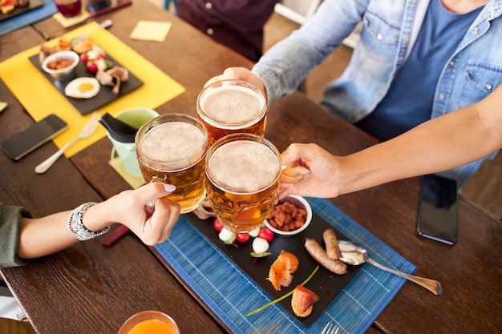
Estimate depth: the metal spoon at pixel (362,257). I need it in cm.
75.9 centimetres.
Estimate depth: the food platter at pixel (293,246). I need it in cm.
77.5 centimetres.
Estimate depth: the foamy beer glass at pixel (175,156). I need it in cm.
63.7 centimetres.
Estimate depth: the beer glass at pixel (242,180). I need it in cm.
61.9 centimetres.
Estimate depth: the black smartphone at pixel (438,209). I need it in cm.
82.8 centimetres.
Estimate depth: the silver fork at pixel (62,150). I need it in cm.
88.9 centimetres.
